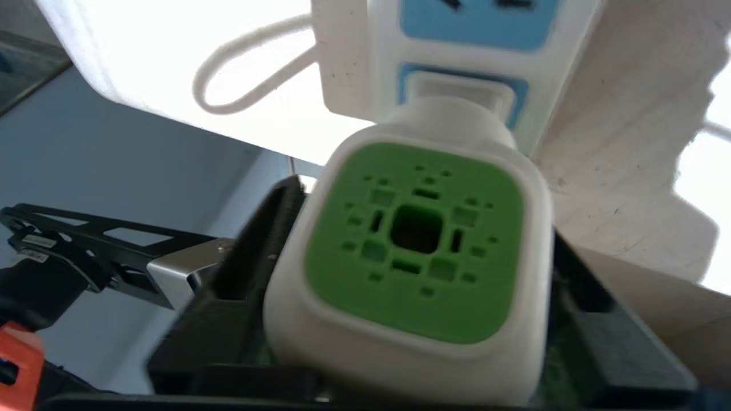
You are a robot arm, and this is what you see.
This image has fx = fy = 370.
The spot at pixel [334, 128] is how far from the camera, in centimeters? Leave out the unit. 17.9
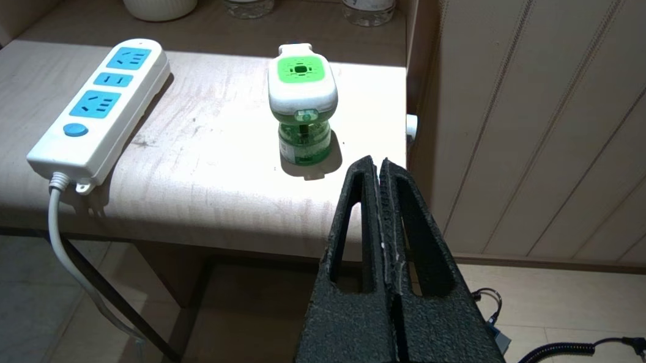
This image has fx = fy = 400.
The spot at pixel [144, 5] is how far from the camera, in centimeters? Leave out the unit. 50.0
